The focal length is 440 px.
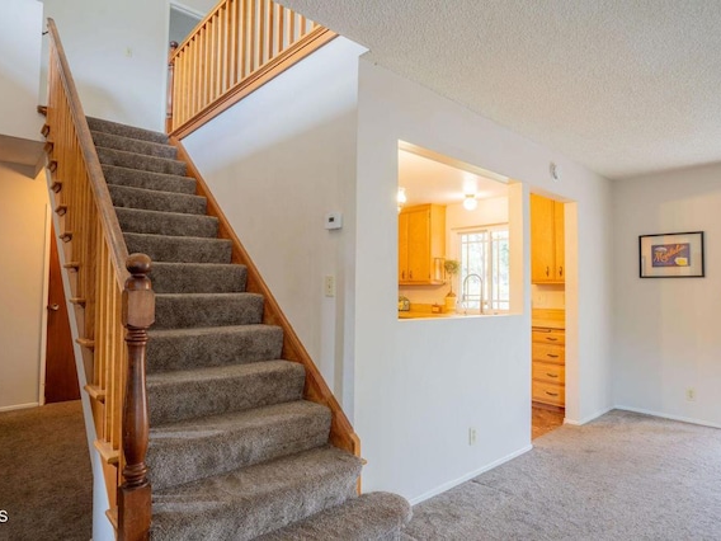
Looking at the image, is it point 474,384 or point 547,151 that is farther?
point 547,151

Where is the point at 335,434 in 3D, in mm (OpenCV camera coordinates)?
(-130, 858, 2291)

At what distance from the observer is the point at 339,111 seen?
2.39m

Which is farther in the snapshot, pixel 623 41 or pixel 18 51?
pixel 18 51

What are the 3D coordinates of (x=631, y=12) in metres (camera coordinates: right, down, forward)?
(1.18, -1.13, 1.92)

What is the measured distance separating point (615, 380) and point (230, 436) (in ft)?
14.4

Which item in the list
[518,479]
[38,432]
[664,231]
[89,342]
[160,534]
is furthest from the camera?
[664,231]

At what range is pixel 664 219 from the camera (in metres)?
4.50

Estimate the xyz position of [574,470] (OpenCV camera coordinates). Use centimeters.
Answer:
(150, 140, 308)

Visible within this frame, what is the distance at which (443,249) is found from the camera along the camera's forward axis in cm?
603

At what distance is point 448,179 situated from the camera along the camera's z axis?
4.55 meters

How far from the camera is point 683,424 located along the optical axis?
13.7ft

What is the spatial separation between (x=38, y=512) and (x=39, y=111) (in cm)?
287

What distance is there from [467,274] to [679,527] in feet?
12.3

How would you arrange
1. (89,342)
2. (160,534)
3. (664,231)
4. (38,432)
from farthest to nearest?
1. (664,231)
2. (38,432)
3. (89,342)
4. (160,534)

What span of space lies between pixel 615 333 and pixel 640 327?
0.84 feet

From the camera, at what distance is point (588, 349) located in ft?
14.2

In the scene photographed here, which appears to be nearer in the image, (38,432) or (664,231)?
(38,432)

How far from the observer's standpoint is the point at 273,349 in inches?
106

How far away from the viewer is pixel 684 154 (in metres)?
3.90

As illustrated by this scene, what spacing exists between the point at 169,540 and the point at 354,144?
187 centimetres

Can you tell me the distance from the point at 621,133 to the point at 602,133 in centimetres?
15

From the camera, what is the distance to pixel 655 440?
373 centimetres
